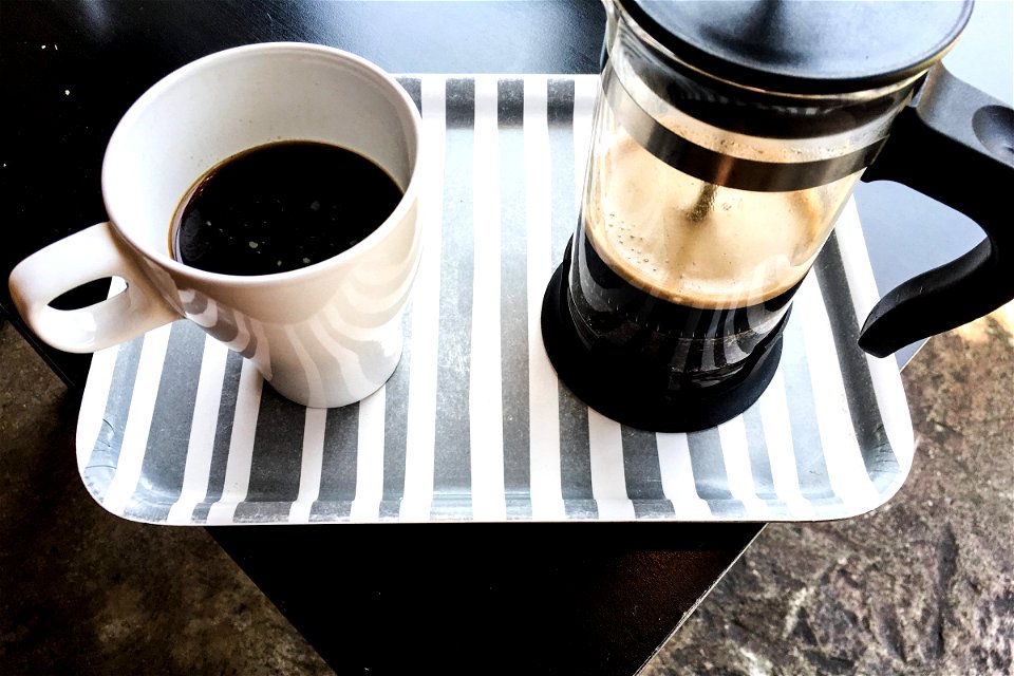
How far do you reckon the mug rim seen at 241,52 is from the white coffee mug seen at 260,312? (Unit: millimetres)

76 mm

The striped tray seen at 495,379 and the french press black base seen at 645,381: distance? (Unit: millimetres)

48 mm

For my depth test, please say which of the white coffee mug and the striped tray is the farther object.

the striped tray

